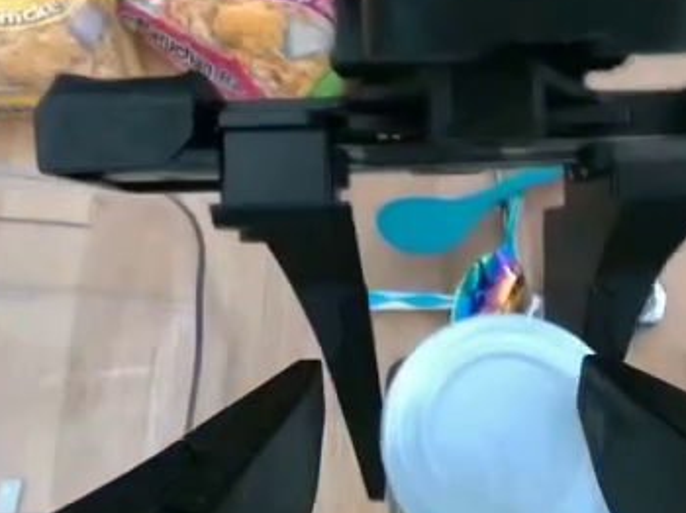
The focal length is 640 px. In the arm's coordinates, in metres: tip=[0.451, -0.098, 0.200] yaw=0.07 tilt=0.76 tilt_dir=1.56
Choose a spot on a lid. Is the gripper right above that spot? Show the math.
Lid: at (492, 437)
Spot straight below the gripper: (447, 377)
Error right in the picture ≈ 0.007 m
Error up in the picture ≈ -0.011 m
Picture right, in the arm's axes = (cos(yaw), sin(yaw)) = (cos(0.07), sin(0.07)) = (0.998, 0.070)
Picture up, in the arm's axes = (-sin(yaw), cos(yaw)) = (-0.070, 0.998)
Move = error right * picture right + error up * picture up = 0.007 * (0.998, 0.070) + (-0.011) * (-0.070, 0.998) = (0.008, -0.010) m
Target = tip + move = (0.451, -0.098) + (0.008, -0.010) = (0.459, -0.108) m
Length of the move = sqrt(0.008^2 + (-0.010)^2) = 0.013 m
Lined up (within 0.02 m)? 0.013 < 0.02, so yes
